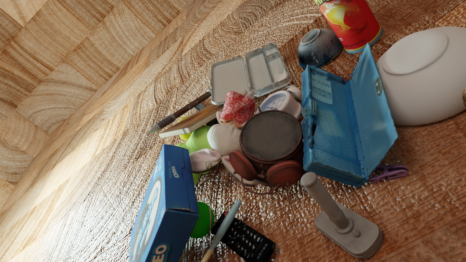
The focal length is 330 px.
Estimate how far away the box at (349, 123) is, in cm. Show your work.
Edge pixels: (366, 44), (365, 182)
True size ≈ 20.7 cm
Size in pixels = √((366 − 365)² + (182 − 44)²) = 138 px
Depth = focal length × true size ÷ size in pixels = 330 × 20.7 ÷ 138 = 49.5 cm
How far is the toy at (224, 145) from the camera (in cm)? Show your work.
Edge pixels: (213, 125), (255, 185)
True size ≈ 14.4 cm
Size in pixels = √((255 − 213)² + (185 − 125)²) = 73 px
Depth = focal length × true size ÷ size in pixels = 330 × 14.4 ÷ 73 = 65.1 cm
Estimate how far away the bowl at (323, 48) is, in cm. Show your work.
Edge pixels: (298, 48), (343, 48)
True size ≈ 10.1 cm
Size in pixels = 343 − 298 = 45 px
Depth = focal length × true size ÷ size in pixels = 330 × 10.1 ÷ 45 = 74.1 cm
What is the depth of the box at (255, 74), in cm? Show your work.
Edge pixels: (210, 90), (284, 62)
True size ≈ 19.0 cm
Size in pixels = √((284 − 210)² + (90 − 62)²) = 79 px
Depth = focal length × true size ÷ size in pixels = 330 × 19.0 ÷ 79 = 79.4 cm
